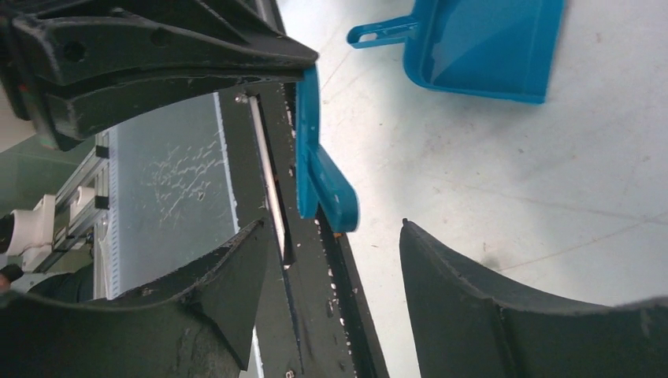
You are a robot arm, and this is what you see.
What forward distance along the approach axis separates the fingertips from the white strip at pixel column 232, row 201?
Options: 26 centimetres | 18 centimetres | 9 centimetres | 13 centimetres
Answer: 18 centimetres
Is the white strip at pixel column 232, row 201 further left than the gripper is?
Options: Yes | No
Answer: Yes
